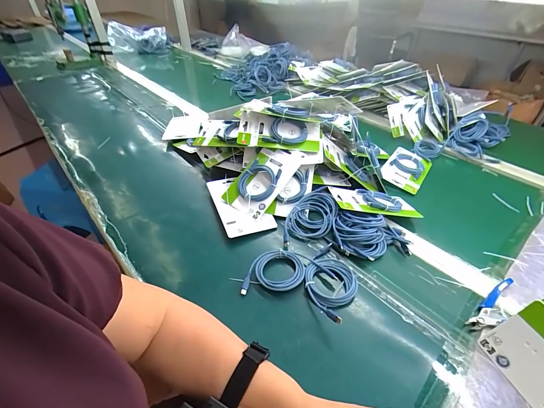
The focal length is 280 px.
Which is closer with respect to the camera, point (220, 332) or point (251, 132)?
point (220, 332)

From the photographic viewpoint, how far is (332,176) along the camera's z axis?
25.33 inches

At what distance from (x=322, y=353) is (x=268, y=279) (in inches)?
5.39

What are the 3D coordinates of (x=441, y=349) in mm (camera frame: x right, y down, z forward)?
(232, 201, 368)

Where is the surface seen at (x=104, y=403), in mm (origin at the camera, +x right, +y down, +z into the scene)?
(-111, 133, 183)

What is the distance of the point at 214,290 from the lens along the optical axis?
44.8 cm

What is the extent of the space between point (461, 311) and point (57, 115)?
4.353 feet

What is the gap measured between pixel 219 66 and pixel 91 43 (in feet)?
2.02

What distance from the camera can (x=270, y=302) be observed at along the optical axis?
42.8 centimetres

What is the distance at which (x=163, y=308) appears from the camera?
33.5 cm

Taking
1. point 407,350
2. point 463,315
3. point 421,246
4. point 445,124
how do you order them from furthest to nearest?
point 445,124
point 421,246
point 463,315
point 407,350

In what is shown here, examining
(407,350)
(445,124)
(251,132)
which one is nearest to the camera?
(407,350)

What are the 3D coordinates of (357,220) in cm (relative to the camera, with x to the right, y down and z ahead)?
(16.5, 3.1, 52.5)

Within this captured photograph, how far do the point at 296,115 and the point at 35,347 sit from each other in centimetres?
56.6

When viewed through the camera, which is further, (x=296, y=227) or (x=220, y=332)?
(x=296, y=227)

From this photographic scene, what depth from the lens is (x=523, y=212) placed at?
60.5 centimetres

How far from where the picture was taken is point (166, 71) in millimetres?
1726

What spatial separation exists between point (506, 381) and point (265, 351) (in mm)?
311

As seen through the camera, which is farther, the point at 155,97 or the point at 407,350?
the point at 155,97

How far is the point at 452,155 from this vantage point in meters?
0.79

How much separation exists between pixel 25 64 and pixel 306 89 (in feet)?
4.79

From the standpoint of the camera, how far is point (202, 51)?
1663mm

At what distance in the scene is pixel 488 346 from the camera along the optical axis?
14.18 inches
